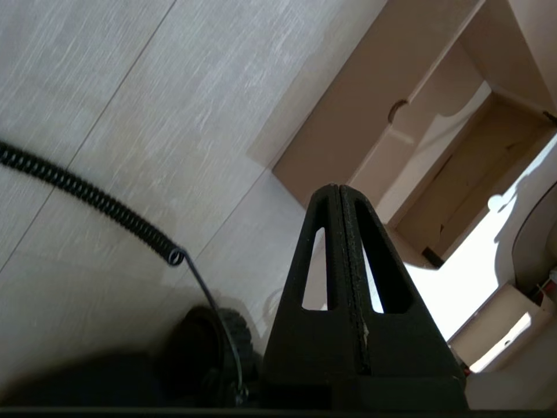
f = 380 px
**Question:** Estimate the camera's range to the shoebox @ 352,116. Reply in plain English.
**Answer:** The camera sees the shoebox @ 352,116 at a depth of 15.5in.

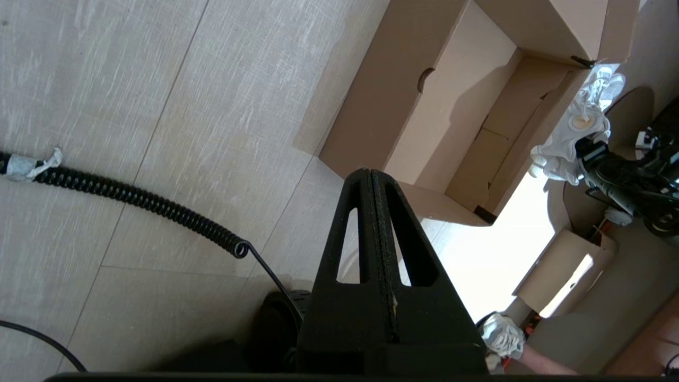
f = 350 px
**Question:** Estimate the camera's range to point 256,203. Reply in plain English.
**Answer:** The camera sees point 256,203 at a depth of 16.8in.

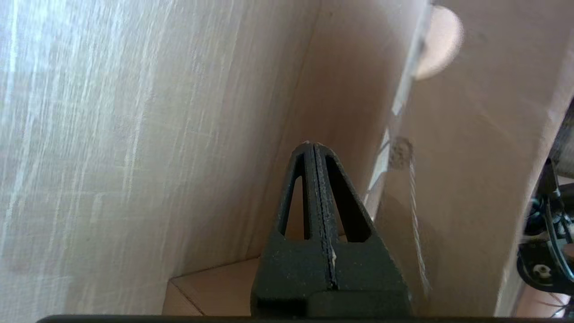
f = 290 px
**Question:** Estimate the camera's range to point 79,303. Reply in plain English.
**Answer:** The camera sees point 79,303 at a depth of 5.8in.

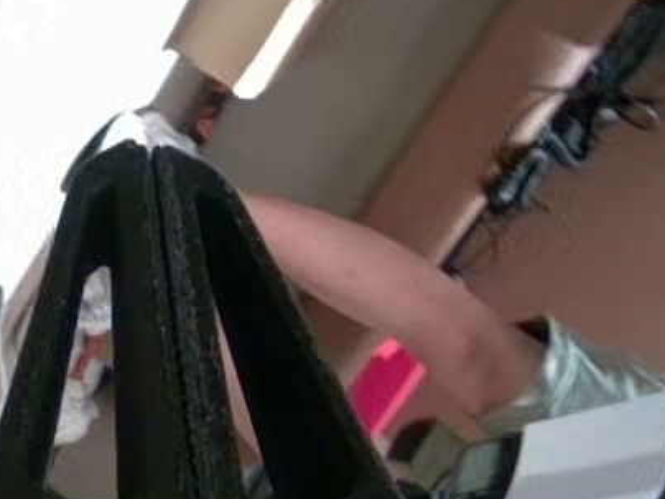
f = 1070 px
**Question:** Estimate the camera's range to point 356,65. Reply in plain English.
**Answer:** The camera sees point 356,65 at a depth of 53.5in.

